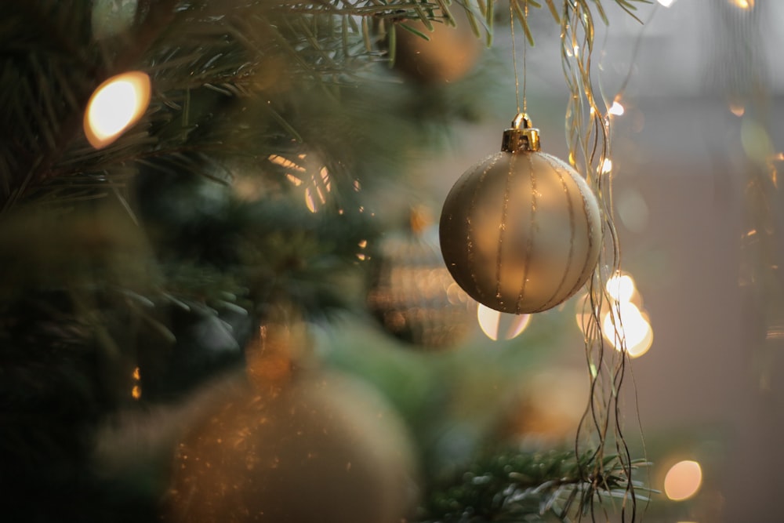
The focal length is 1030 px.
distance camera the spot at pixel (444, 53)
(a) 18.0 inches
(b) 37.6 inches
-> (a) 18.0 inches
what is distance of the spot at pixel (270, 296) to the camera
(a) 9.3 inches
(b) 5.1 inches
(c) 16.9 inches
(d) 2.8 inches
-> (c) 16.9 inches
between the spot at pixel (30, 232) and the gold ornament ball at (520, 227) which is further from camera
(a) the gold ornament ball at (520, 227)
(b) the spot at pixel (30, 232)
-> (a) the gold ornament ball at (520, 227)
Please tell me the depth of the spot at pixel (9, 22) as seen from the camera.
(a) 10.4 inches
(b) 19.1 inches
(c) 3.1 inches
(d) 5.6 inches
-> (a) 10.4 inches
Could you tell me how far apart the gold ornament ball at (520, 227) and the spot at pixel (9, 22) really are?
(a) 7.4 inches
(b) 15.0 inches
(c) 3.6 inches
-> (a) 7.4 inches
